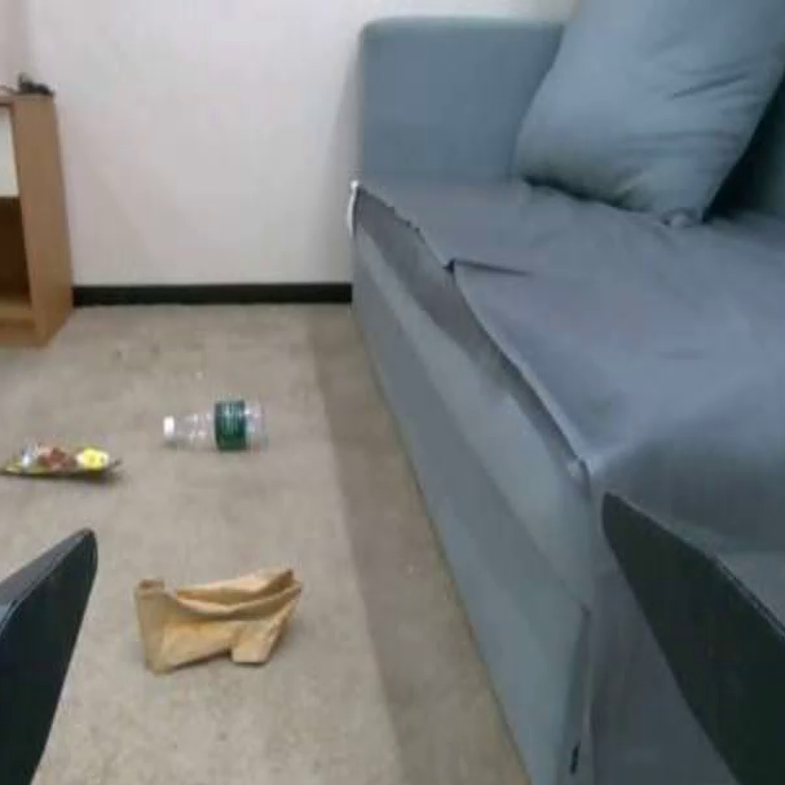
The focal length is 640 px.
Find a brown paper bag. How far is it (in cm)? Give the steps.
Position in the image: (238, 616)
Opposite edges: (140, 627), (292, 615)
Span in the image = sqrt((292 - 140)^2 + (627 - 615)^2) = 152 px
Real span: about 16.9 cm
Depth = focal length * real span / span in the image = 640 * 16.9 / 152 = 71.2 cm
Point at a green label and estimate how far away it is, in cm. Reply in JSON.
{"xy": [230, 411], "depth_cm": 111.6}
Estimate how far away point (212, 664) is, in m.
0.71
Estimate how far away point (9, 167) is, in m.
1.44
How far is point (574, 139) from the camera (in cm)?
127.4
